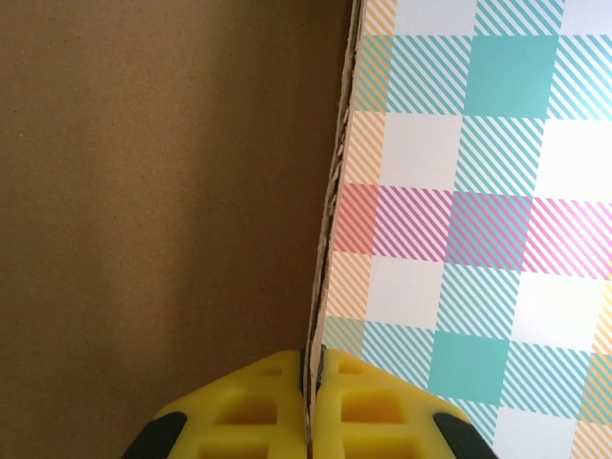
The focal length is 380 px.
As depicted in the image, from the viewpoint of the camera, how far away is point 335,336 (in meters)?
0.50

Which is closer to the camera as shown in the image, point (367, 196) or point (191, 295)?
point (191, 295)

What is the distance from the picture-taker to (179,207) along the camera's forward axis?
126 mm

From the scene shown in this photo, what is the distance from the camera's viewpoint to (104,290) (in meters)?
0.13

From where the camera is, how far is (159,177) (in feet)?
0.41

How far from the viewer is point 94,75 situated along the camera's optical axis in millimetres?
122

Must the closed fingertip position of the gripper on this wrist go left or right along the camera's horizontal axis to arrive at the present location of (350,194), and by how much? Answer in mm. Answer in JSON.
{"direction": "right", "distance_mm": 60}

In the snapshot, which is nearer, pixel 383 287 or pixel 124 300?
pixel 124 300

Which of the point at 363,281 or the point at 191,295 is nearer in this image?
the point at 191,295

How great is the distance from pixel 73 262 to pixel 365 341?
0.42 m

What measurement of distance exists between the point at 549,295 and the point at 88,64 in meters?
0.50

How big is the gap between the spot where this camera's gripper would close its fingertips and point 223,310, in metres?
0.04

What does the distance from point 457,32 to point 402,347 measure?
38.3 centimetres

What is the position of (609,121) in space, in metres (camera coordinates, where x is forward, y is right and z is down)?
(0.403, 0.333, -0.118)

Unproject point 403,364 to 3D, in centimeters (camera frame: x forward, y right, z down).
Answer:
(48.6, 13.2, 17.4)

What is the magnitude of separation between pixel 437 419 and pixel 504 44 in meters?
0.47

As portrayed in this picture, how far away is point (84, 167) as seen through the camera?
127 mm

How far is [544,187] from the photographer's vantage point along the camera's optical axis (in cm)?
42.4

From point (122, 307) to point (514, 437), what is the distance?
0.53 metres

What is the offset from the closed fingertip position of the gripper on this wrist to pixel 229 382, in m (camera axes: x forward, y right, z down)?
(-0.020, -0.016, -0.005)

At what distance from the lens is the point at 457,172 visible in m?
0.44

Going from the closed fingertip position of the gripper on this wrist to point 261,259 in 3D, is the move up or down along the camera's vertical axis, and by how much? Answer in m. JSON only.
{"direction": "up", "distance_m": 0.026}

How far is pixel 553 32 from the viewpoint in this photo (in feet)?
1.32

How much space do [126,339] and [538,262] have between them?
455mm

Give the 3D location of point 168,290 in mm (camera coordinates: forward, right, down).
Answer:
(130, -46, 21)
